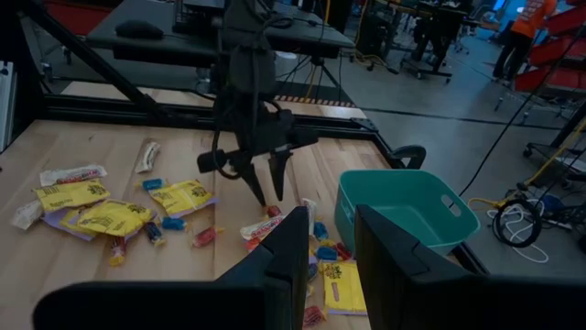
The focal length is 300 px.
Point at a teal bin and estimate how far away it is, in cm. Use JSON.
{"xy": [407, 193], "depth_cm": 55.4}
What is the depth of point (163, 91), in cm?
73.9
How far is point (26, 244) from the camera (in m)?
0.362
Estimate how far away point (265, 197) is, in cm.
51.5
